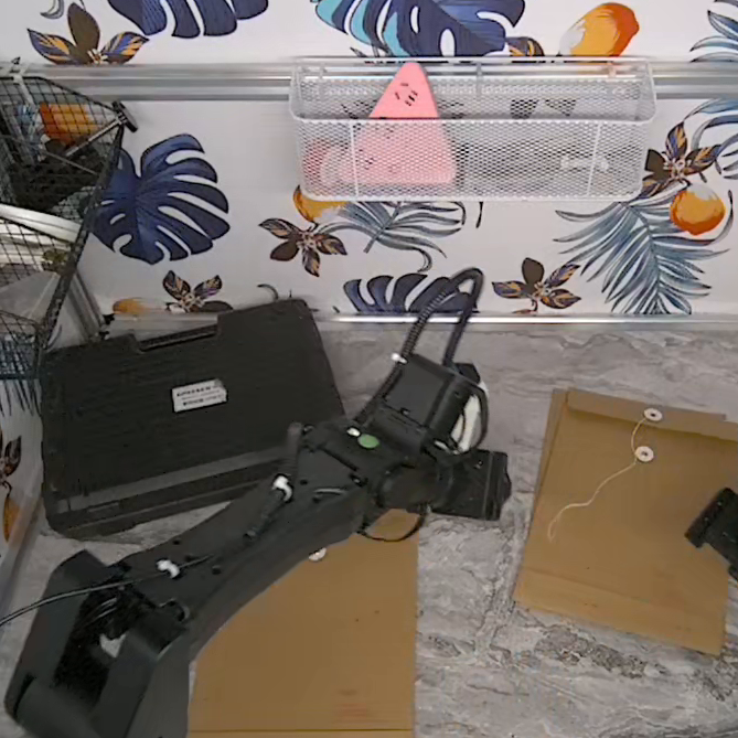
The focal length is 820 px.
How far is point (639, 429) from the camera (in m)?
1.093
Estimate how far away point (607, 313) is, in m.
1.275
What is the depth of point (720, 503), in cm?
84.0
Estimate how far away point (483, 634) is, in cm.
93.3
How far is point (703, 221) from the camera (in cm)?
114.1
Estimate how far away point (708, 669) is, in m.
0.910
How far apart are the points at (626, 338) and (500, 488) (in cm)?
53.2
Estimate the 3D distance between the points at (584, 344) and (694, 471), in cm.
26.1
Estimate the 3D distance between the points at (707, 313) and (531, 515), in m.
0.489
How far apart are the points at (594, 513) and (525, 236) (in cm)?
40.6
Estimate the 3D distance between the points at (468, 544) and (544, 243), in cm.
45.4
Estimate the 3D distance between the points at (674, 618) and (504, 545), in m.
0.213
